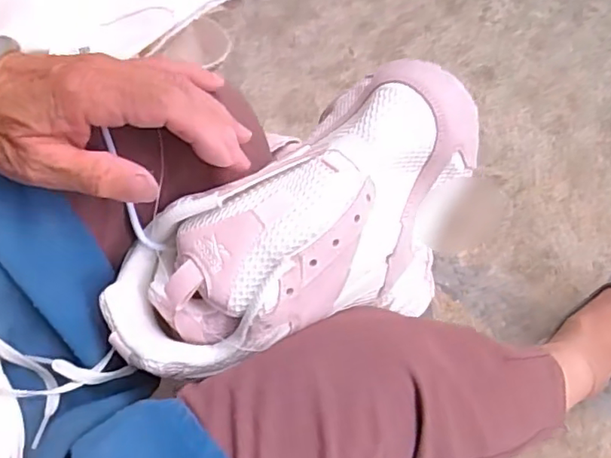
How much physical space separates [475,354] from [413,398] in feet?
0.259

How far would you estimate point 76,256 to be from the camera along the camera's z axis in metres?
0.329

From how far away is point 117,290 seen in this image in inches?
12.54

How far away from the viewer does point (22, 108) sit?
267 mm

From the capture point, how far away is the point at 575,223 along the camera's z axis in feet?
2.484

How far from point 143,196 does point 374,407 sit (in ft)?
0.506

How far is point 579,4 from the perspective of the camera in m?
0.951

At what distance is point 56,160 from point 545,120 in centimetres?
73.5

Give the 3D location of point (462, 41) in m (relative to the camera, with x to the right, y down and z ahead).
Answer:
(0.237, -0.283, 0.882)

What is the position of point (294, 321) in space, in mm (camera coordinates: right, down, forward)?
(-5, 48, 304)

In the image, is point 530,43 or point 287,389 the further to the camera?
point 530,43

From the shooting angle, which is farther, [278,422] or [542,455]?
[542,455]

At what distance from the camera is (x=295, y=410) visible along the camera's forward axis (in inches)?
10.94

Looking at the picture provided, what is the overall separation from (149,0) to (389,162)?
0.303 meters

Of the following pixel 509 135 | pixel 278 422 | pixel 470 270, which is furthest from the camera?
pixel 509 135

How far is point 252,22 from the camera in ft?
2.928

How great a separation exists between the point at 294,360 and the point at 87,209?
0.141m

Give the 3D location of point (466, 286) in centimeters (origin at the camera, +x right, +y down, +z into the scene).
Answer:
(19.6, 7.0, 70.9)

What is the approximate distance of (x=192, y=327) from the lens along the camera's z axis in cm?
31.3

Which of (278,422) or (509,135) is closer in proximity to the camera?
(278,422)

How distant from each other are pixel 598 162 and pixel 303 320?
25.85 inches

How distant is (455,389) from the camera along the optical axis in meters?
0.326

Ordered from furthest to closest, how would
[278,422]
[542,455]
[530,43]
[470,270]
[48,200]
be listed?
[530,43] → [470,270] → [542,455] → [48,200] → [278,422]
